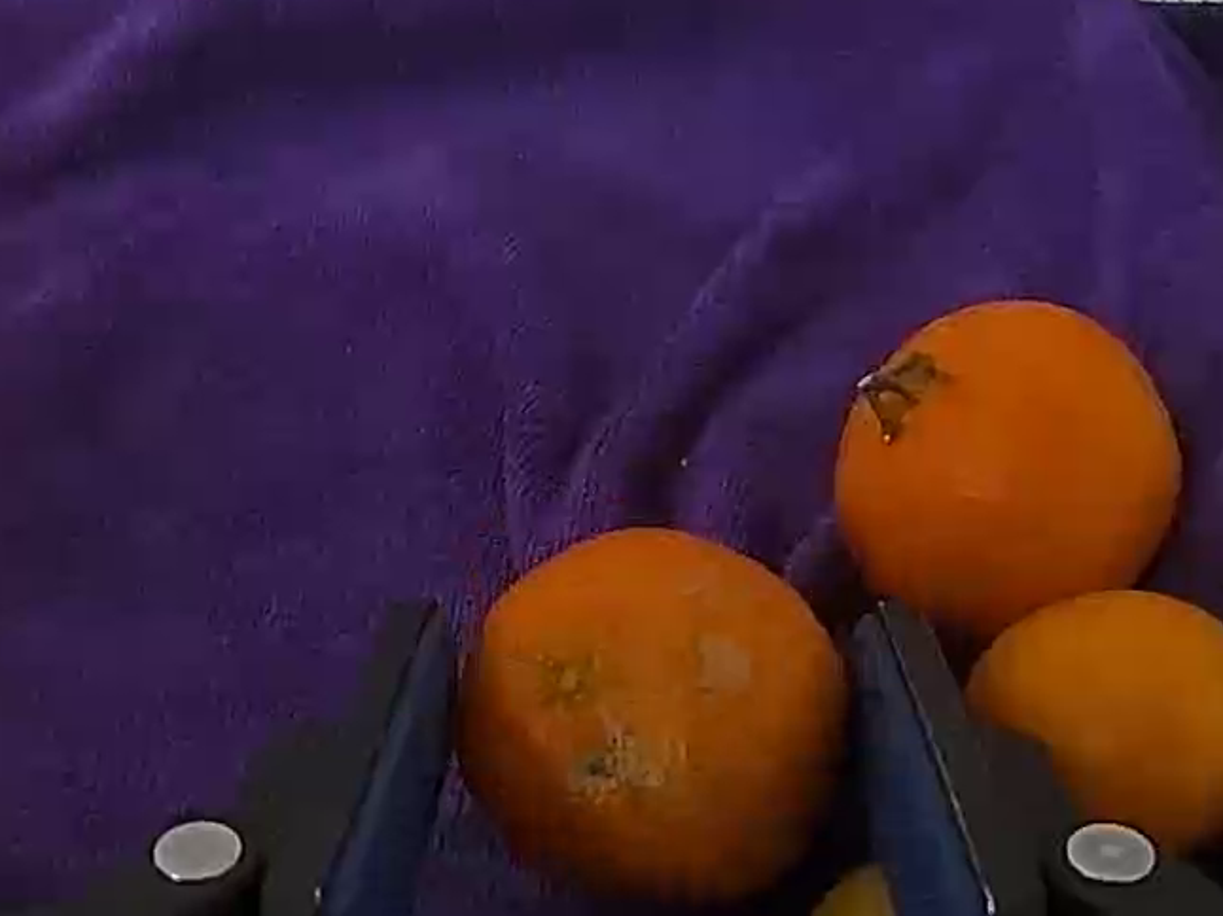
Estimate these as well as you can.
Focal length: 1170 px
* **the rough-skinned orange - width:** 1.5 inches
* **the rough-skinned orange distance to camera:** 4.1 inches
